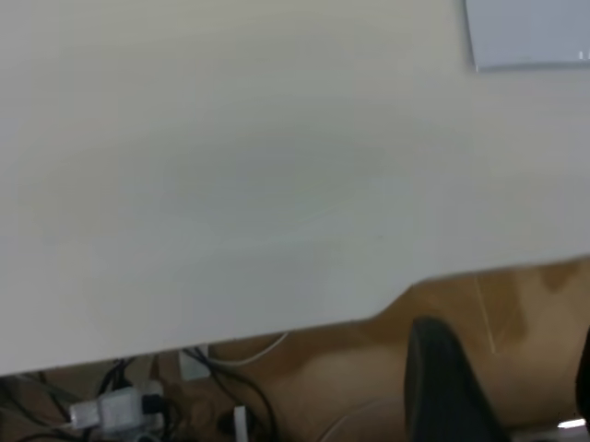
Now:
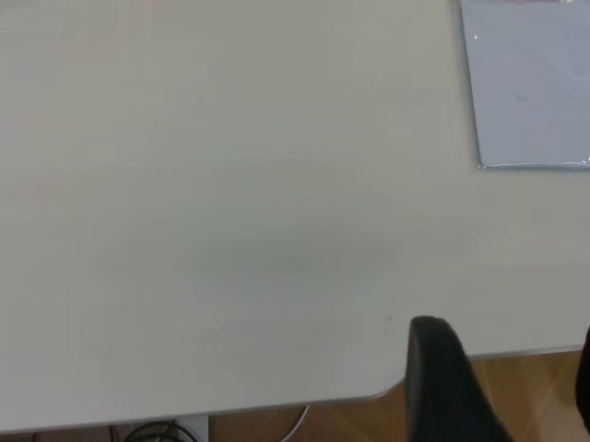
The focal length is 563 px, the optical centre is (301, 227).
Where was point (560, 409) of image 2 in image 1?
[546, 293]
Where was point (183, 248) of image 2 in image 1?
[158, 176]
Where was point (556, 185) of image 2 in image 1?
[555, 84]
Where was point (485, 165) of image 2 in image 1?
[478, 65]
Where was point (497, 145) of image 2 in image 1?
[492, 42]
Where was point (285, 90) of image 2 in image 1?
out of view
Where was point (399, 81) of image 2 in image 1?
out of view
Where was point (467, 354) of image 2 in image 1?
[460, 270]
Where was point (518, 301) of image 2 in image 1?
[512, 213]
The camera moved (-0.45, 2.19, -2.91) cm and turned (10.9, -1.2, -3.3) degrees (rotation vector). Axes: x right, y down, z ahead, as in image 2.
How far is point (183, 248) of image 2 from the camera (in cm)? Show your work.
Same point in image 1: (158, 176)
Lens distortion: small
Corrected for the turn = (158, 176) rotated by (-10.9, 1.2, 3.3) degrees = (171, 276)
Shift in y = 276 - 248 = 28 px
Pixels from centre = 276 - 227 = 49 px
Depth = (focal length * move down - pixels from centre * move ahead) / shift = (563 * 2.19 - 49 * (-2.91)) / 28 = (1232.97 - (-142.59)) / 28 = 1375.56 / 28 = 49.1 cm
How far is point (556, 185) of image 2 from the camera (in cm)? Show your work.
Same point in image 1: (555, 84)
Lens distortion: small
Corrected for the turn = (555, 84) rotated by (-10.9, 1.2, 3.3) degrees = (567, 208)
Shift in y = 208 - 185 = 23 px
Pixels from centre = 208 - 227 = -19 px
Depth = (focal length * move down - pixels from centre * move ahead) / shift = (563 * 2.19 - (-19) * (-2.91)) / 23 = (1232.97 - 55.29) / 23 = 1177.68 / 23 = 51.2 cm
